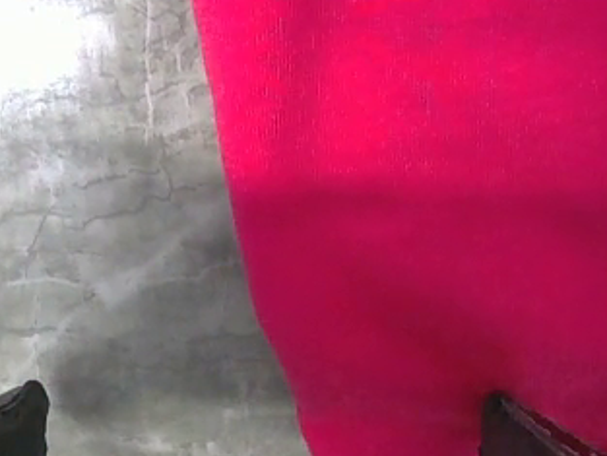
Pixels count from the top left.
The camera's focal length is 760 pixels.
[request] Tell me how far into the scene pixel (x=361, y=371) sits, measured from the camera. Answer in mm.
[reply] 139 millimetres
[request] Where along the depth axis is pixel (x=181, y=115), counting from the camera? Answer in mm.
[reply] 125 millimetres
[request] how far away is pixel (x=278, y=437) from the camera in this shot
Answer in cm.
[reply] 15.6 centimetres
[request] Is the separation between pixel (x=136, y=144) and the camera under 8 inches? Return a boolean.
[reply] true
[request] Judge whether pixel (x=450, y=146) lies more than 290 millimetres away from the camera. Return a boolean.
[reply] false
